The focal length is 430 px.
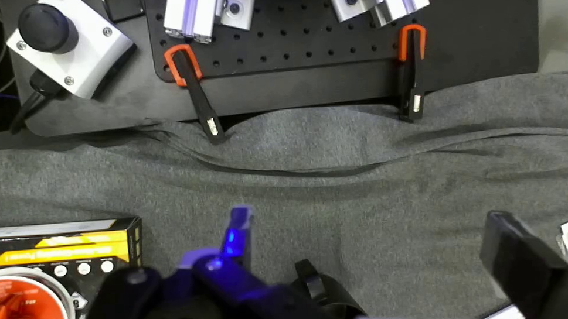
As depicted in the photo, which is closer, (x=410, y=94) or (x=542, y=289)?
(x=542, y=289)

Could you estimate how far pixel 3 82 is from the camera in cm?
110.0

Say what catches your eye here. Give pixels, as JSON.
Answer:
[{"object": "black mug", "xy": [349, 306]}]

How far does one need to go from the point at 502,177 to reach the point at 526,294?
442mm

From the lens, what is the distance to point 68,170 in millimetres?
448

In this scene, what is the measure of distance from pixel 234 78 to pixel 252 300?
1.302ft

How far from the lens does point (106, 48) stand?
0.40 meters

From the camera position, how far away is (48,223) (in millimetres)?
447

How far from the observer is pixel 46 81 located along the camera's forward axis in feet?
1.34

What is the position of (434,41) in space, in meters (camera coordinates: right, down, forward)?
(0.175, -0.137, 0.502)

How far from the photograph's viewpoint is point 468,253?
53.2cm

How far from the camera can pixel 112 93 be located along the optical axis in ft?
1.48

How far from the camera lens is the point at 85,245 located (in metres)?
0.40

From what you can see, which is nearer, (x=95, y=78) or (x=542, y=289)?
(x=542, y=289)

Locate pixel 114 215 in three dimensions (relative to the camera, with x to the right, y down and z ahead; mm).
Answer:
(-180, 60, 458)

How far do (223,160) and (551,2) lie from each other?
0.92 metres

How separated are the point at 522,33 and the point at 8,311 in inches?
23.95
